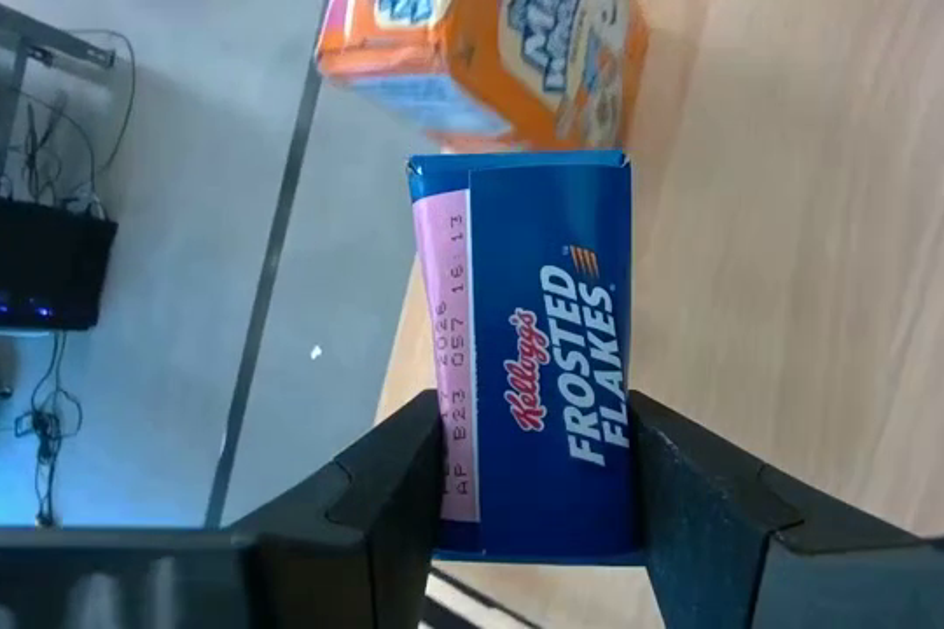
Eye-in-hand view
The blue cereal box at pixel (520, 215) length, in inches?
around 2.6 in
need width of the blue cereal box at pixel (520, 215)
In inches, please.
Maybe 1.2 in.
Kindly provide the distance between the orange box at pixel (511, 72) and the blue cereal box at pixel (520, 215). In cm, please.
Close to 7.7 cm.
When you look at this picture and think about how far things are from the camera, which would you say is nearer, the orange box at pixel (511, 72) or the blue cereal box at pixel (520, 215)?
Looks like the blue cereal box.
